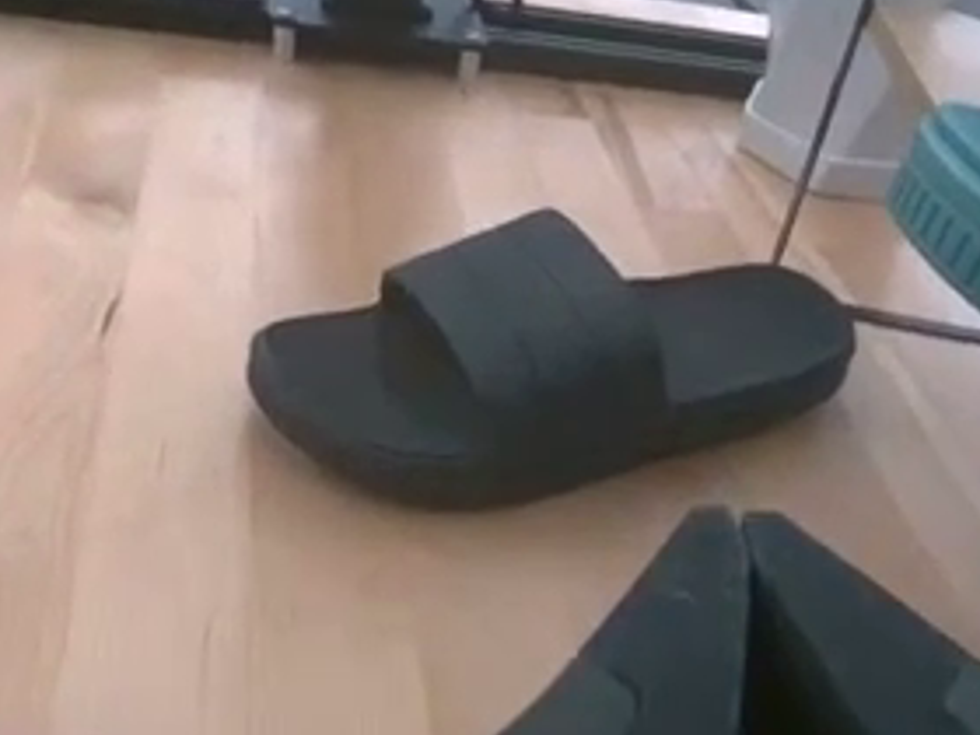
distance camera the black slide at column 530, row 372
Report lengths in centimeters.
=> 37.4
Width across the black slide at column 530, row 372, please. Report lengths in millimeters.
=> 97
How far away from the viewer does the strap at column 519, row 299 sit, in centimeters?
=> 38.9
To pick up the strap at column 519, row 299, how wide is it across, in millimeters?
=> 94
